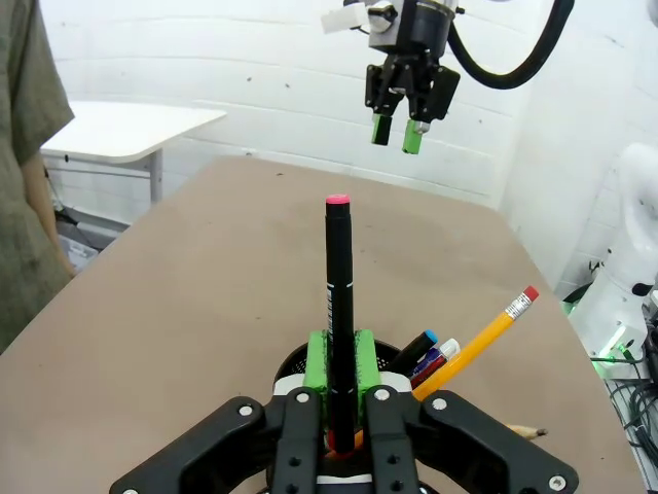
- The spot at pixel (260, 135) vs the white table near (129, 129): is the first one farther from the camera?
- yes
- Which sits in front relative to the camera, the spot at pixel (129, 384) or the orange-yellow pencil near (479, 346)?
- the orange-yellow pencil near (479, 346)
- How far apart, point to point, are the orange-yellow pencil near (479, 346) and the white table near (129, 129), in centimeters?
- 97.9cm
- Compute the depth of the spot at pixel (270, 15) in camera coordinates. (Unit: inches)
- 54.2in
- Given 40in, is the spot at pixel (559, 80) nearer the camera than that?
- no
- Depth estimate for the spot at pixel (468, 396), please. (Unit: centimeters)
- 29.2cm
